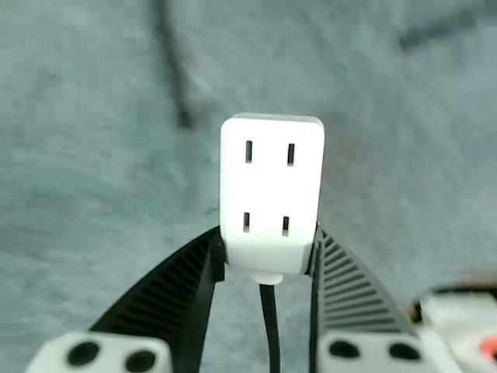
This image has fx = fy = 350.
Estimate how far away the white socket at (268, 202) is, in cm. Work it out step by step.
Physical span: about 5.6 cm
Endpoints: (265, 274), (273, 115)
Span in pixels = sqrt((273 - 265)^2 + (274 - 115)^2) = 159 px
Depth = focal length * physical span / span in pixels = 350 * 5.6 / 159 = 12.3 cm
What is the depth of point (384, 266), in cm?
22.3
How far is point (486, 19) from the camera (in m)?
0.13
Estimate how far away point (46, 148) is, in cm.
14.2
